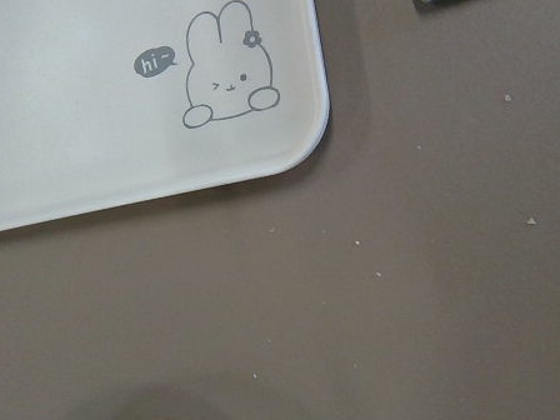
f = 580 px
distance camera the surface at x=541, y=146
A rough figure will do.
I'd say 0.24 m.

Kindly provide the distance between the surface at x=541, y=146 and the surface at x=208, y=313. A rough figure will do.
0.19 m

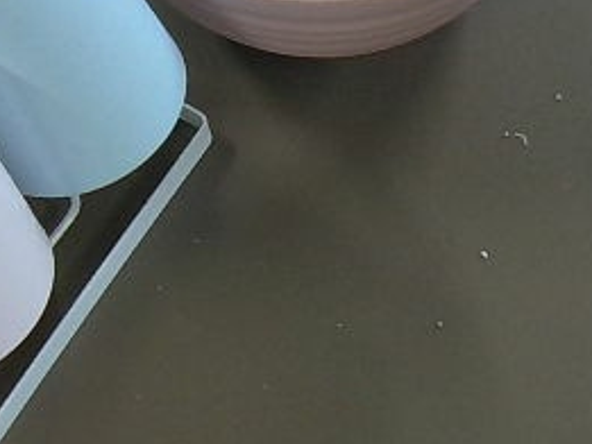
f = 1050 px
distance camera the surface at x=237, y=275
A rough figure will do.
I'd say 0.42 m.

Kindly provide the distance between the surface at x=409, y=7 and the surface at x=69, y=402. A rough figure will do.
0.19 m

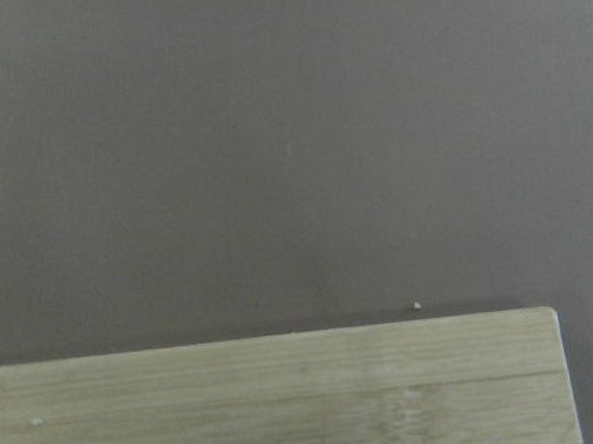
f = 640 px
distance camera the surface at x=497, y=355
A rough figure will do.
I'd say 0.20 m.

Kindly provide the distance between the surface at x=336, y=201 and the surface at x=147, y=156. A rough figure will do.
0.07 m

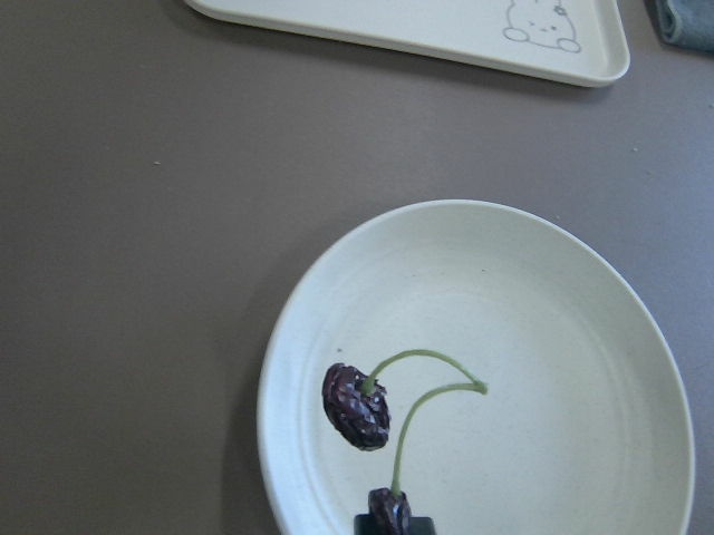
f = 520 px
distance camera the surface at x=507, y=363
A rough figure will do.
I'd say 0.26 m.

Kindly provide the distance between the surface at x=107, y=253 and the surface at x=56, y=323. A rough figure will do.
0.04 m

